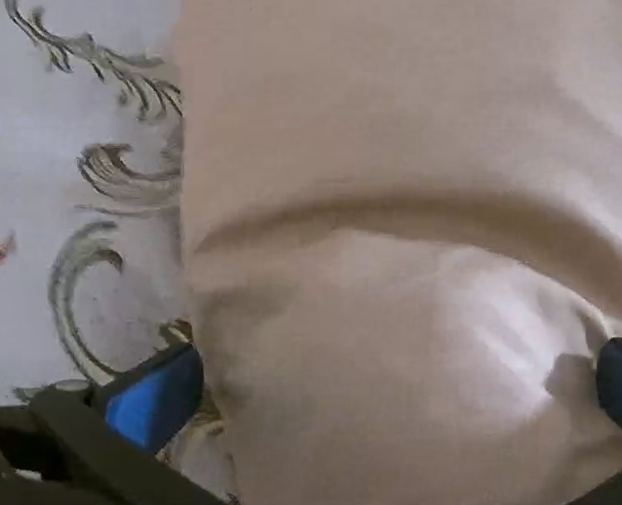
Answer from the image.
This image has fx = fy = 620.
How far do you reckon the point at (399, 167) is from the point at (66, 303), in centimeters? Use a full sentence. The distance separating the point at (399, 167) and the point at (66, 303) is roughly 11.5 cm.
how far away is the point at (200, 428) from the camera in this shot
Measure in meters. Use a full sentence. The point at (200, 428) is at a depth of 0.171 m.
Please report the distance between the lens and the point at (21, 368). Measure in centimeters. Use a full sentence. The point at (21, 368) sits 16.9 cm from the camera.
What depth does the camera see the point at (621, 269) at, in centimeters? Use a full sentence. The z-distance from the camera to the point at (621, 269) is 14.3 cm.
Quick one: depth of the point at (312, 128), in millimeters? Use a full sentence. From where the picture was taken, the point at (312, 128) is about 159 mm away.
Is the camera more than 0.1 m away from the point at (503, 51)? Yes
